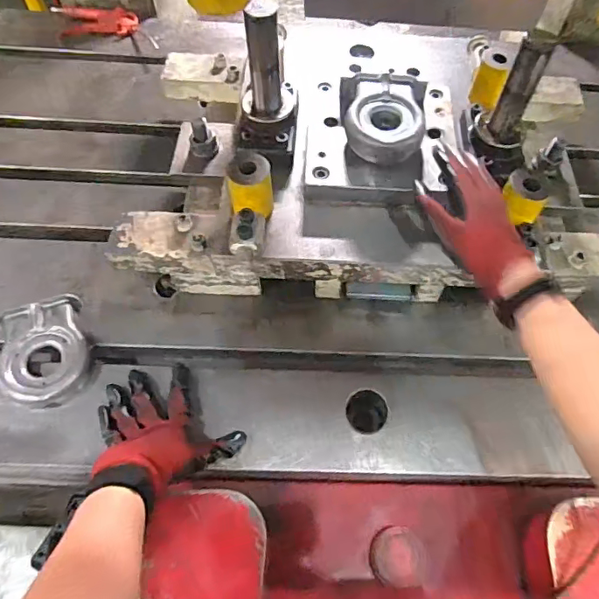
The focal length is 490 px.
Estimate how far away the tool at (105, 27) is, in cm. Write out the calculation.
Edges: (51, 8), (159, 48)
Real size across the line of sight: about 21.7 cm
Size in the image = sqrt((159 - 51)^2 + (48 - 8)^2) = 115 px
Distance = focal length * real size / size in the image = 490 * 21.7 / 115 = 92.5 cm
